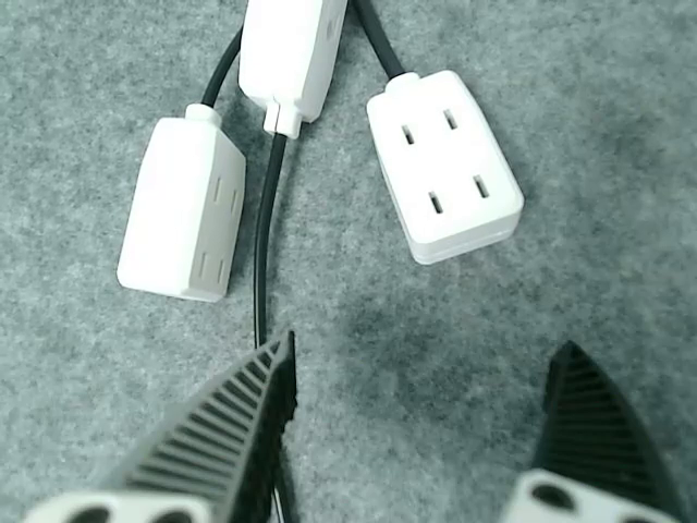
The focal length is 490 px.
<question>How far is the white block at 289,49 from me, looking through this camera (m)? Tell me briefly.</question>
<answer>The depth is 0.133 m.</answer>
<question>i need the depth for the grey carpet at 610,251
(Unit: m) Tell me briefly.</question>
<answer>Estimated at 0.143 m.</answer>
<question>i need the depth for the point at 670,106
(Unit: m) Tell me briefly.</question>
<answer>It's about 0.146 m away.</answer>
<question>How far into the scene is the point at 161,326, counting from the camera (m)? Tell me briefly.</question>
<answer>0.159 m, roughly.</answer>
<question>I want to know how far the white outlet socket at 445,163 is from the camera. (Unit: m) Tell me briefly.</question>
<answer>Around 0.128 m.</answer>
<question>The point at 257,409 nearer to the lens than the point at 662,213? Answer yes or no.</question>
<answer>yes</answer>
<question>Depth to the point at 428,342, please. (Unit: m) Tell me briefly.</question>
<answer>It's 0.147 m away.</answer>
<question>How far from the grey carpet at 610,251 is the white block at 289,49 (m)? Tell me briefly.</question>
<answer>Around 0.107 m.</answer>
